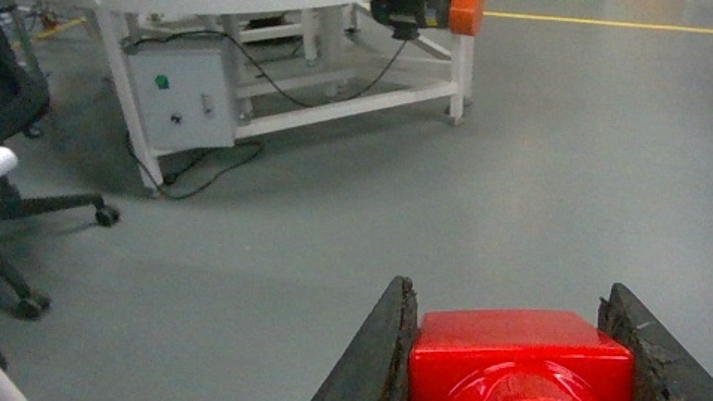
Prompt: Quick one: is the small grey control box under 20 centimetres wide? Write 1 for yes and 0 for no.
Response: 0

